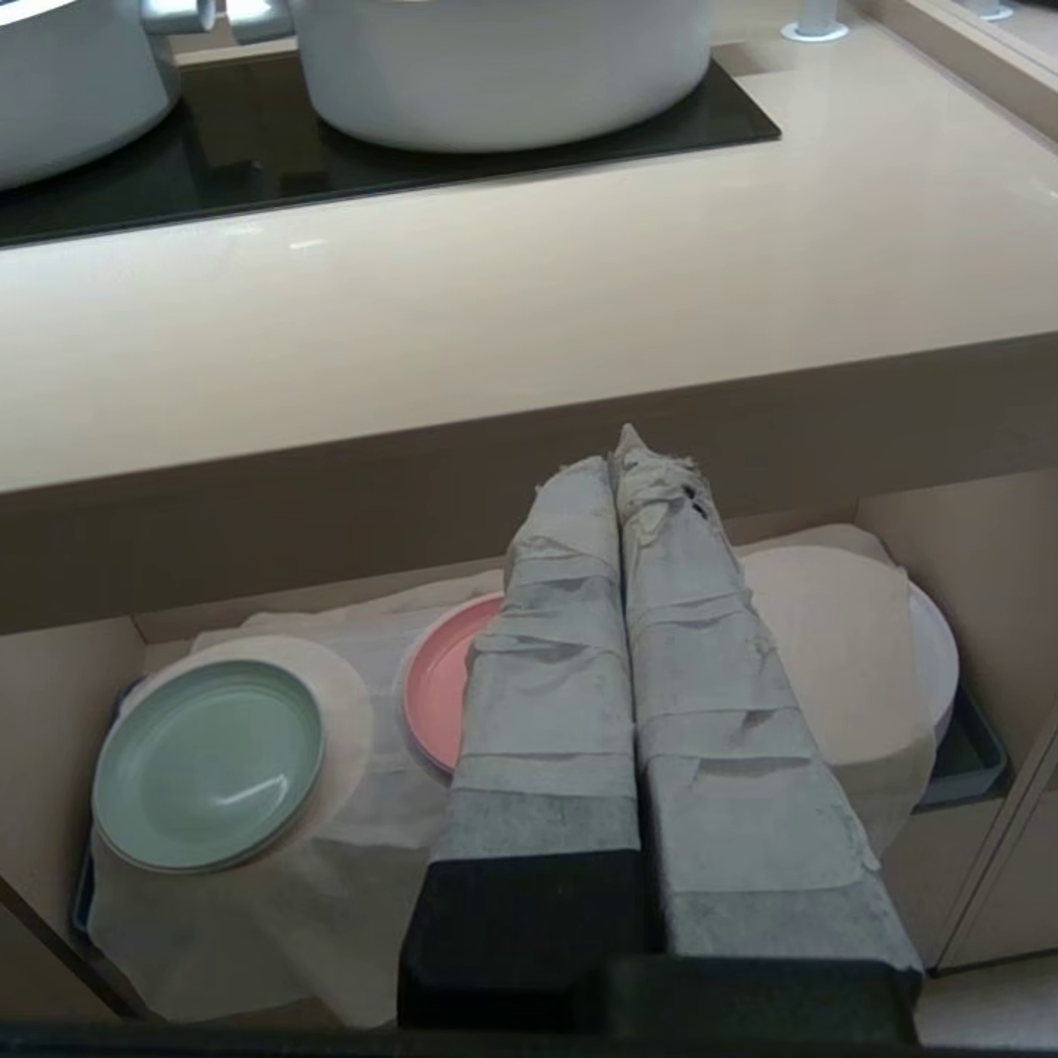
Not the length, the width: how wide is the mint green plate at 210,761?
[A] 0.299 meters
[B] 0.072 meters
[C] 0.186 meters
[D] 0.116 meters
C

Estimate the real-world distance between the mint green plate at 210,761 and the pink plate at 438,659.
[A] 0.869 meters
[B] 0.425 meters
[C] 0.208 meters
C

